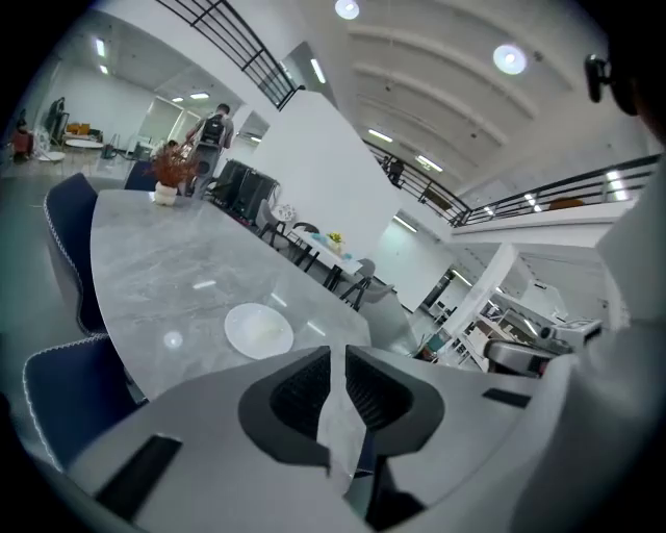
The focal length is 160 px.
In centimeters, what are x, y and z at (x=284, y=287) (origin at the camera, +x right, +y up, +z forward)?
(-17.8, -6.7, 53.7)

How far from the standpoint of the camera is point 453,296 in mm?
4851

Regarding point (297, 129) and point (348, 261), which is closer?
point (348, 261)

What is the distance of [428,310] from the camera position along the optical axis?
16.768 feet

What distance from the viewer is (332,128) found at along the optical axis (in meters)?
2.883

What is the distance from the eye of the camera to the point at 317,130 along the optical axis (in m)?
2.943

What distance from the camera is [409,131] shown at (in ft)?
15.213

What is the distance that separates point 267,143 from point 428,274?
616.0 cm

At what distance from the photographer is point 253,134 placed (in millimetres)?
3891

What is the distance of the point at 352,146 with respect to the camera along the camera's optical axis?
9.449ft

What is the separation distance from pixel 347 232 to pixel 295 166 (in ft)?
6.435

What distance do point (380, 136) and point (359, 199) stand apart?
4.908 m

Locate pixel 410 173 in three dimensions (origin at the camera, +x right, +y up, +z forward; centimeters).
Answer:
(226.7, 287.6, 404.0)

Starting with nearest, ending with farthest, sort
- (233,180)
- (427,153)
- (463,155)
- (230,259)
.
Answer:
(230,259)
(233,180)
(463,155)
(427,153)

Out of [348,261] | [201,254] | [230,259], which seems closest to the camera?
[201,254]

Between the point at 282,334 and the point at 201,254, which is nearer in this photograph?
the point at 282,334

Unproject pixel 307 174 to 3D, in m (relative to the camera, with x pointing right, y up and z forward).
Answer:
(-0.604, 2.074, 3.118)

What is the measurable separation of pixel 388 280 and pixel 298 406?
5373 mm

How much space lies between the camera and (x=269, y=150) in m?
3.220

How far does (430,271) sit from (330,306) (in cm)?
531.9

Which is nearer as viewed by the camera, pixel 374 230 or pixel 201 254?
pixel 201 254

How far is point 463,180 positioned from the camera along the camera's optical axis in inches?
191.74

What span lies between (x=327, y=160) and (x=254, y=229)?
211.6 centimetres
